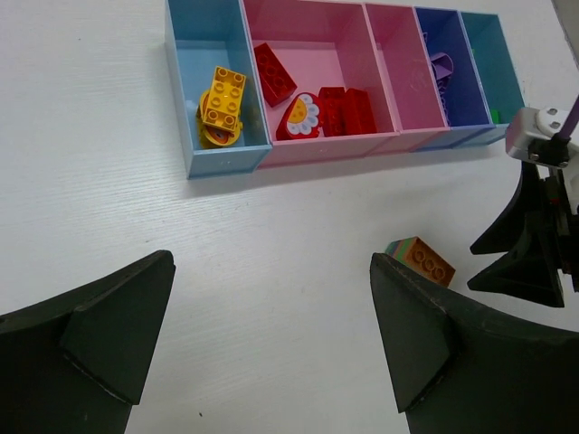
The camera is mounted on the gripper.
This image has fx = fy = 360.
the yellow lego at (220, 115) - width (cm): 3.1
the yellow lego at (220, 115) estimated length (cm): 6.1
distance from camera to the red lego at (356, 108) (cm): 41.0
